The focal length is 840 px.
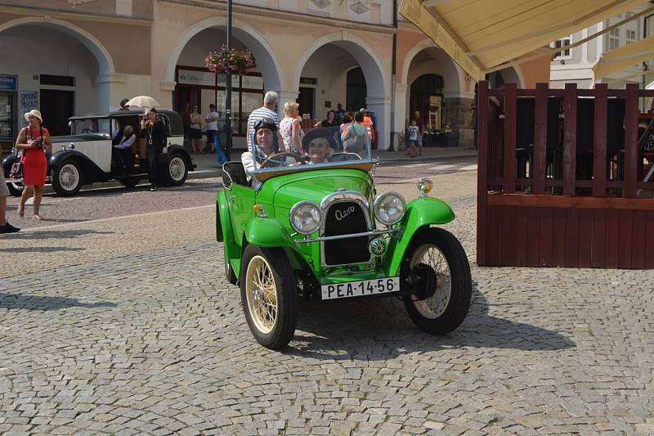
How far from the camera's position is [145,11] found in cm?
2430

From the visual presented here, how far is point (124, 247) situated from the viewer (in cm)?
938

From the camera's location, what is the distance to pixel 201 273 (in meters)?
7.83

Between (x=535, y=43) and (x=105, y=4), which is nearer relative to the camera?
(x=535, y=43)

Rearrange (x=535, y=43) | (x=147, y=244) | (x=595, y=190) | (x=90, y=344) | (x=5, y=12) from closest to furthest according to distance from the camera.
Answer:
(x=90, y=344), (x=595, y=190), (x=147, y=244), (x=535, y=43), (x=5, y=12)

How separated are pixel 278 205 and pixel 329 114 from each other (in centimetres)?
2012

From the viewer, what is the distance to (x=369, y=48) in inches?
1199

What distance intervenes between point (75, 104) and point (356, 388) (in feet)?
77.1

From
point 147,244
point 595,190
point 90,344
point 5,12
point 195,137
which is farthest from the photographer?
point 195,137

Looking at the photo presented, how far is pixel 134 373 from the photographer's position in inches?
192

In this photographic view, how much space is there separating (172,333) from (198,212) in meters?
7.28

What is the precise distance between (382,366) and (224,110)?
83.7 feet

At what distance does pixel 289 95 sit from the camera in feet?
92.4

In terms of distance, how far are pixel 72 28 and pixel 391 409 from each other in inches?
825

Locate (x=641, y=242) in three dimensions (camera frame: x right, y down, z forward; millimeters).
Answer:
(2900, 226, 7758)

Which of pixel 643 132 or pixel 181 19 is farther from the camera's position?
pixel 181 19

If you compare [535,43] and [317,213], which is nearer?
[317,213]

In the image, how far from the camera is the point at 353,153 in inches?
257

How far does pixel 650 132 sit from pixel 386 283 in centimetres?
548

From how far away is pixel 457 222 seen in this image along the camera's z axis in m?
10.9

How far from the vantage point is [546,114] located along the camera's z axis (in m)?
7.80

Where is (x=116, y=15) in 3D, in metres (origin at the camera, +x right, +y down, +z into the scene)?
(-5.91, -5.69, 23.61)

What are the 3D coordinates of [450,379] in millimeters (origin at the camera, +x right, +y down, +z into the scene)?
(694, 902, 4711)
